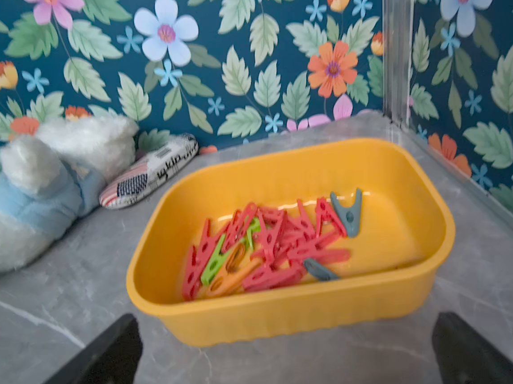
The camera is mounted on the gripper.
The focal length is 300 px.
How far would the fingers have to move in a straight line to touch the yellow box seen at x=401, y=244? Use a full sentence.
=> The Euclidean distance from the gripper fingertips to the yellow box is 22.2 cm.
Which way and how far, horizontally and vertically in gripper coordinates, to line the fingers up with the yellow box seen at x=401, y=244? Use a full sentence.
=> The alignment correction needed for the yellow box seen at x=401, y=244 in gripper coordinates is 11.6 cm right and 10.5 cm down.
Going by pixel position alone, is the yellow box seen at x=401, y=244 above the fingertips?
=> Yes.
